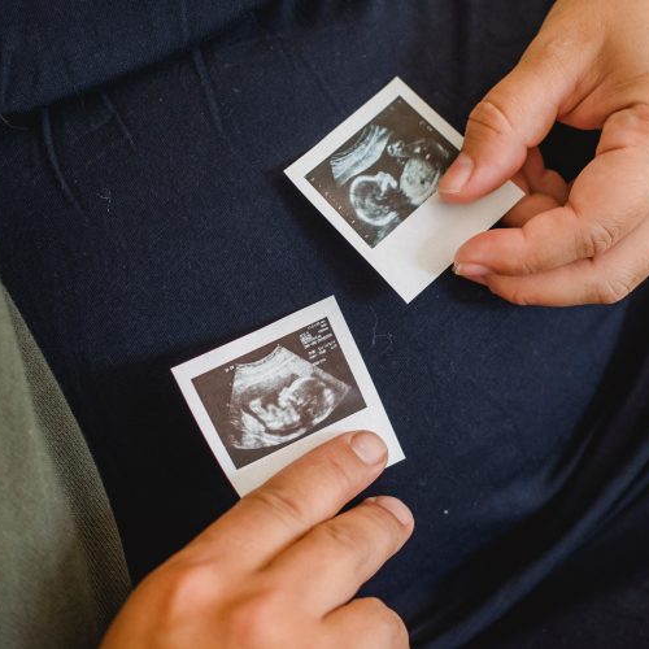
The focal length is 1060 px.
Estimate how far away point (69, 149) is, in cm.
35.5
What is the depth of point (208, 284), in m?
0.35
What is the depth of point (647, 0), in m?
0.37
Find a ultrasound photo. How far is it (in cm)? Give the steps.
Pixel: (279, 392)
Edge pixels: (213, 423), (347, 361)
Apparent span = sqrt((347 - 213)^2 + (423 - 361)^2) = 148 px
Real span: about 5.0 cm
Depth = focal length * real span / apparent span = 1060 * 5.0 / 148 = 35.8 cm
